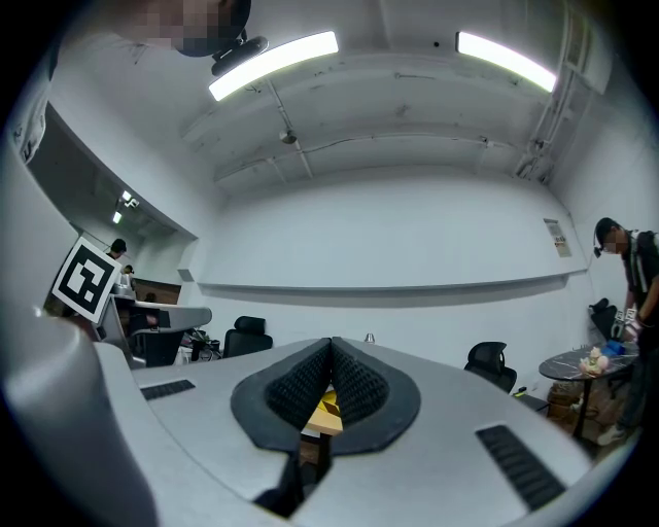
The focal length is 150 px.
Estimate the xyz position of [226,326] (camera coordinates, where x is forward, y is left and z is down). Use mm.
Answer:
(1631, 1292, 803)

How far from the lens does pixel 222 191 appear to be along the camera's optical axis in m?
2.431

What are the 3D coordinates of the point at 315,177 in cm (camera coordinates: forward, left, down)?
(214.7, 22.3, -125.9)

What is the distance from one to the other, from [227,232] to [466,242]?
3.091m

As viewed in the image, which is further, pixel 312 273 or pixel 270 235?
pixel 270 235

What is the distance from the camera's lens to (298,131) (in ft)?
5.654

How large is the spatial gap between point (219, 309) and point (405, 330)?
218.3cm

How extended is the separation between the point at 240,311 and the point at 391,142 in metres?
2.822

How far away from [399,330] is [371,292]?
0.429 m

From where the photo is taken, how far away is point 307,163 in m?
1.931

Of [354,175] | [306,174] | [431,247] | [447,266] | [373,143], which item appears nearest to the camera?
[447,266]

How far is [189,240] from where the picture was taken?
207.5 cm

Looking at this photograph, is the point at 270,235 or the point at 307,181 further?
the point at 307,181

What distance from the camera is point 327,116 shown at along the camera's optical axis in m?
1.553

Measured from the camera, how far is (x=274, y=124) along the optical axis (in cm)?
162.9

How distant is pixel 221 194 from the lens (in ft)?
7.922

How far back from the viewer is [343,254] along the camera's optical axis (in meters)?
1.500
